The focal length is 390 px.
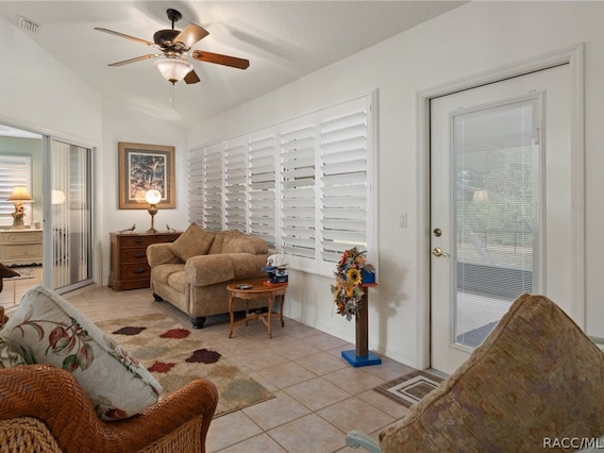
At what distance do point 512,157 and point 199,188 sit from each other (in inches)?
187

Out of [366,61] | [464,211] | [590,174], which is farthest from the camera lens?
[366,61]

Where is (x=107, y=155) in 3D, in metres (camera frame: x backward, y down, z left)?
(-5.84, -1.09, 2.99)

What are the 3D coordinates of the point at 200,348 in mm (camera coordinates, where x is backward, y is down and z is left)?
(-3341, 1060, 886)

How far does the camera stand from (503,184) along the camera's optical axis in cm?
253

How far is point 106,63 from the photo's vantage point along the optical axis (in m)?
4.20

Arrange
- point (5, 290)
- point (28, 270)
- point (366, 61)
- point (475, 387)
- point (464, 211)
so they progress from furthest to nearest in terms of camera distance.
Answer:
point (28, 270) > point (5, 290) > point (366, 61) > point (464, 211) > point (475, 387)

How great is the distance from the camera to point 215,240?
16.2 ft

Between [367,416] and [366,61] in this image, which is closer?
[367,416]

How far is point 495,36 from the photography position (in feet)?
8.16

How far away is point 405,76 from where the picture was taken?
120 inches

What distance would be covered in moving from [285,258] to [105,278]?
352 centimetres

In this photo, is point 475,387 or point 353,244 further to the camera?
point 353,244

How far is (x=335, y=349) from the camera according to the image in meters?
3.39

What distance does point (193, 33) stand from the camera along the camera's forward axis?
2.56 metres

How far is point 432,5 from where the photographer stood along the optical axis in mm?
2656

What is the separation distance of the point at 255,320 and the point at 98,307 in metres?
2.02

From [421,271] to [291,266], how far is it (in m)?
1.61

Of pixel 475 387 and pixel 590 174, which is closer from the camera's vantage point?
pixel 475 387

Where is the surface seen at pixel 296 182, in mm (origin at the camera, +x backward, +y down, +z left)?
(-4126, -469, 66)

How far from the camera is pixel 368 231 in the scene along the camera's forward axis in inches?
132

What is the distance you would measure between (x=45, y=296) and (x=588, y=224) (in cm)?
247

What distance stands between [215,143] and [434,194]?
366 centimetres
